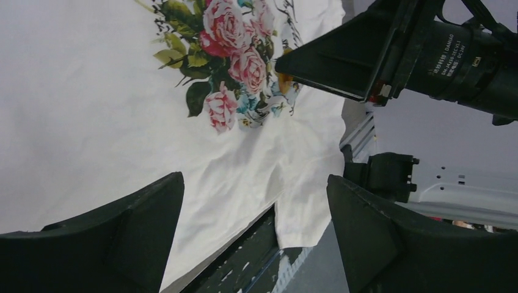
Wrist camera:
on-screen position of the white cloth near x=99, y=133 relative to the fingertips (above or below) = Above
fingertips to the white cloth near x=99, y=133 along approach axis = 0.06 m
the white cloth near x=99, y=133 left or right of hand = Left
